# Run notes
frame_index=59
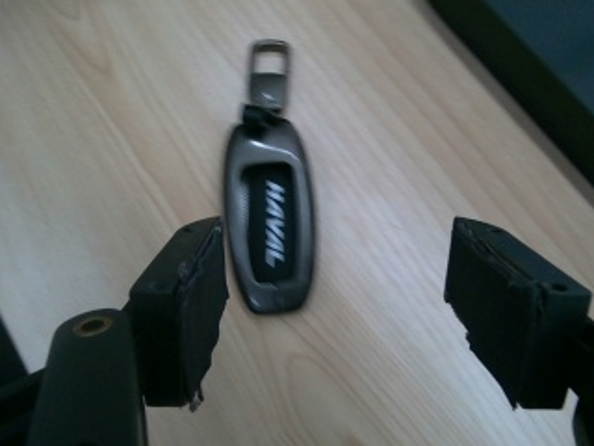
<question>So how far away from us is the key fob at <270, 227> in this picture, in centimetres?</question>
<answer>18.2</answer>
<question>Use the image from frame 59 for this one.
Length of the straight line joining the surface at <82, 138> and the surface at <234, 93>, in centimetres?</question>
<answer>8.0</answer>
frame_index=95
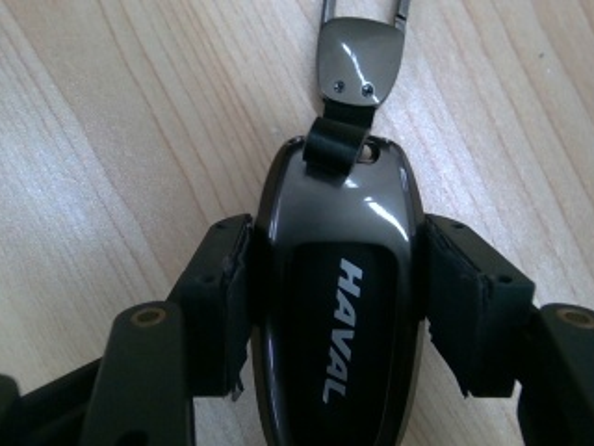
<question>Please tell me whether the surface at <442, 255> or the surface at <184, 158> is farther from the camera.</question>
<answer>surface at <184, 158></answer>
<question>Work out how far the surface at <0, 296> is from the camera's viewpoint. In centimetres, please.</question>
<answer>11.3</answer>
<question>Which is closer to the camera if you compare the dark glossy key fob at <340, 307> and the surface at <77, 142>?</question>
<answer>dark glossy key fob at <340, 307></answer>
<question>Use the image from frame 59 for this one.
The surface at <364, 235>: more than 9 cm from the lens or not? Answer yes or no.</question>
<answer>Yes.</answer>
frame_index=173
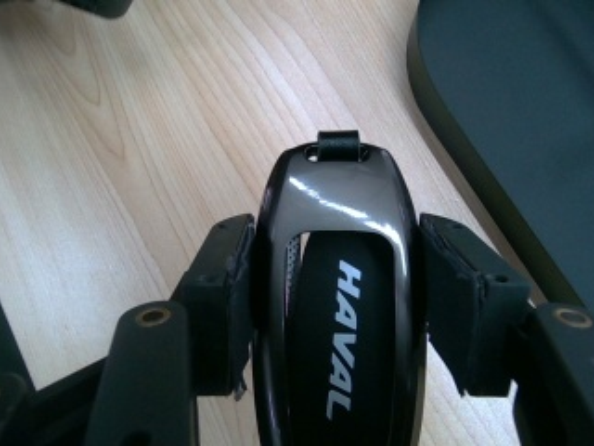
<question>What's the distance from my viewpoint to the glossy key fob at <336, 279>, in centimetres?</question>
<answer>8.9</answer>
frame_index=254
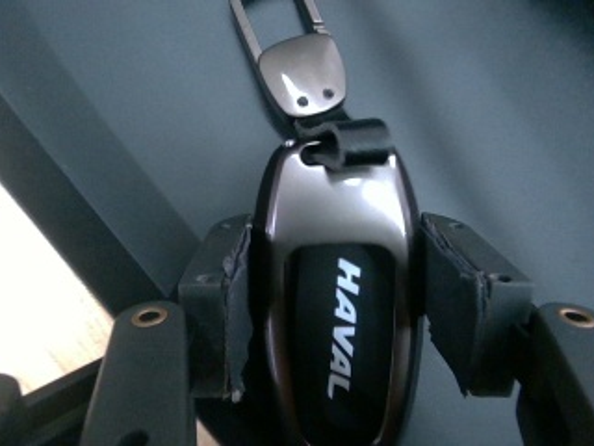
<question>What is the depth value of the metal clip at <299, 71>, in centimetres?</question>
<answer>10.7</answer>
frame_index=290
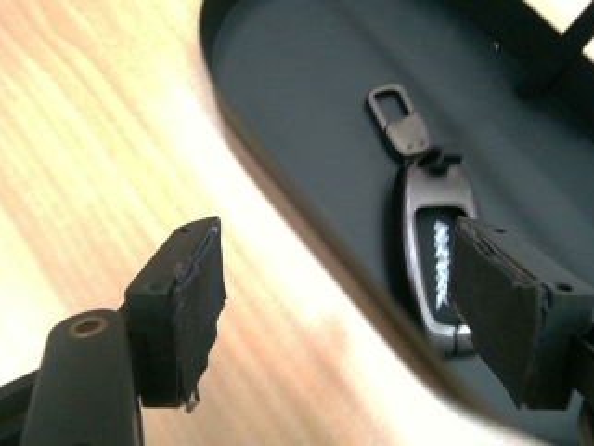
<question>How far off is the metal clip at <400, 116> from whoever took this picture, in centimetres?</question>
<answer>21.4</answer>
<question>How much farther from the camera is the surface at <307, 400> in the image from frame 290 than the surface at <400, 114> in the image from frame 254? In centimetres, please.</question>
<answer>5.9</answer>
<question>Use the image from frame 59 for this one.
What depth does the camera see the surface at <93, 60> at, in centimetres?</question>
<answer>21.4</answer>
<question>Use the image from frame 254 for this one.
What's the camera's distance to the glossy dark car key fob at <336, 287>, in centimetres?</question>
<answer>8.5</answer>
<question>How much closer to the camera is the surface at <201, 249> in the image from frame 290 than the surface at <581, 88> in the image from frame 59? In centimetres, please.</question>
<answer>12.3</answer>
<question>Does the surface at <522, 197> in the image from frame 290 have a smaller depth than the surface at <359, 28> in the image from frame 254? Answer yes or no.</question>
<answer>No.</answer>
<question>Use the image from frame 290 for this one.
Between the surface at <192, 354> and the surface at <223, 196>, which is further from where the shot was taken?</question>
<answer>surface at <223, 196></answer>
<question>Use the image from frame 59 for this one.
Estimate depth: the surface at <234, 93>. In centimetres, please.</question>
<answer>21.0</answer>
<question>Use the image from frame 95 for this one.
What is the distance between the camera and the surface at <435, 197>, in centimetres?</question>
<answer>10.8</answer>
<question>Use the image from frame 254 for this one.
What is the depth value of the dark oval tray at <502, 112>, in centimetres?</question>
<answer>11.6</answer>
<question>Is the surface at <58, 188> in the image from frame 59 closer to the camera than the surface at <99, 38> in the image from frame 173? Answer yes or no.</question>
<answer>Yes.</answer>
